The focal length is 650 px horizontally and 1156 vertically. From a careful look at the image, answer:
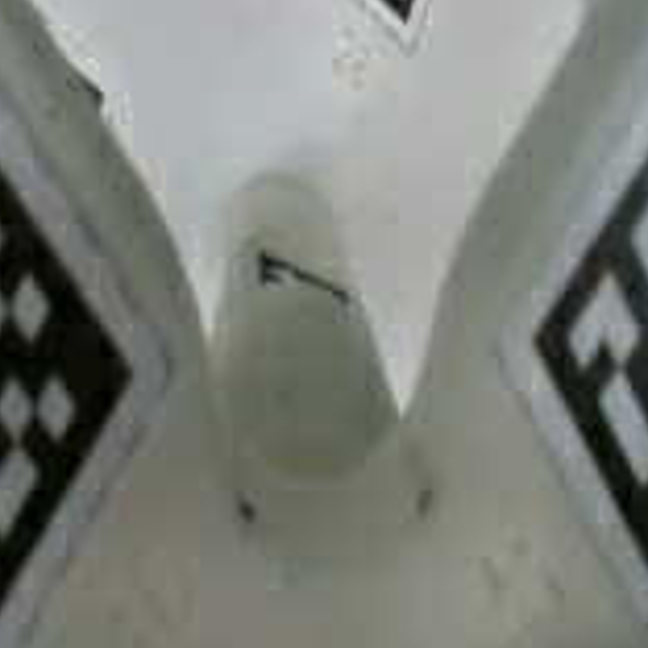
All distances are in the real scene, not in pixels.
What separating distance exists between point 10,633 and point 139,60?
113 mm

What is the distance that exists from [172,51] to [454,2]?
6.9cm

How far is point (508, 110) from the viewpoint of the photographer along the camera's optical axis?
6.74 inches

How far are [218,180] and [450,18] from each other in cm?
6.2

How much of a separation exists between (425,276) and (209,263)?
2.25 inches

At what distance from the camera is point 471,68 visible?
16.8cm

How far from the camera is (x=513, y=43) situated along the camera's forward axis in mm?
168

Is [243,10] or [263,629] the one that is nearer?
[263,629]

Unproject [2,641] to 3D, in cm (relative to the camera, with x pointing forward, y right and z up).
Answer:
(5.9, -3.0, -1.7)

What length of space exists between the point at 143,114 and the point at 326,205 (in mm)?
48

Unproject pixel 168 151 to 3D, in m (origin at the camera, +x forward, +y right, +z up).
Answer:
(0.162, -0.039, 0.024)

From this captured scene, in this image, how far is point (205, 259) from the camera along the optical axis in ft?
0.54

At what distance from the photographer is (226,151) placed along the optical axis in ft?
0.54

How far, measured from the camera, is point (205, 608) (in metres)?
0.06

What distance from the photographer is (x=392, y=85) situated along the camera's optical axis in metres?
0.17

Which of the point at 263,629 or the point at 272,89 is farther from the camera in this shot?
the point at 272,89

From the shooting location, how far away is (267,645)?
0.213ft

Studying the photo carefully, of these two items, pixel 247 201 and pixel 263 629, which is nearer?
pixel 263 629

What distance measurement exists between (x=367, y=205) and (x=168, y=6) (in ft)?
0.19

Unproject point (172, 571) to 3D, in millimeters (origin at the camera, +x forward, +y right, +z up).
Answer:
(61, -14, -13)

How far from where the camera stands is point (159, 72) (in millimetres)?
159
